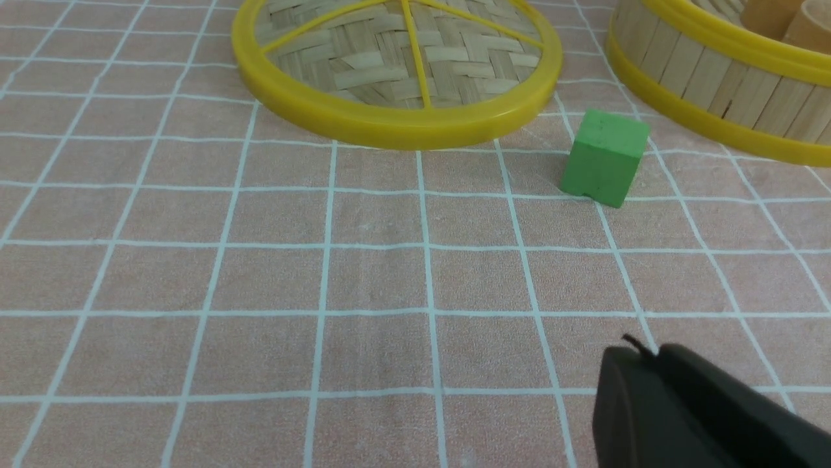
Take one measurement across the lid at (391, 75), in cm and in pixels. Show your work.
Real size ≈ 19.9 cm
Opposite edges: (241, 75), (558, 75)
Size in pixels = 558 - 241 = 317 px
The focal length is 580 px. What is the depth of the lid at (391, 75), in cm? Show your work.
Depth = focal length * real size / size in pixels = 580 * 19.9 / 317 = 36.4 cm
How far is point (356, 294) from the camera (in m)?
0.263
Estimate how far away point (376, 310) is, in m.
0.258
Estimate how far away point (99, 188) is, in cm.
29.4
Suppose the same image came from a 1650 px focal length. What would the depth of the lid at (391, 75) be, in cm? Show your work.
Depth = focal length * real size / size in pixels = 1650 * 19.9 / 317 = 103.6 cm
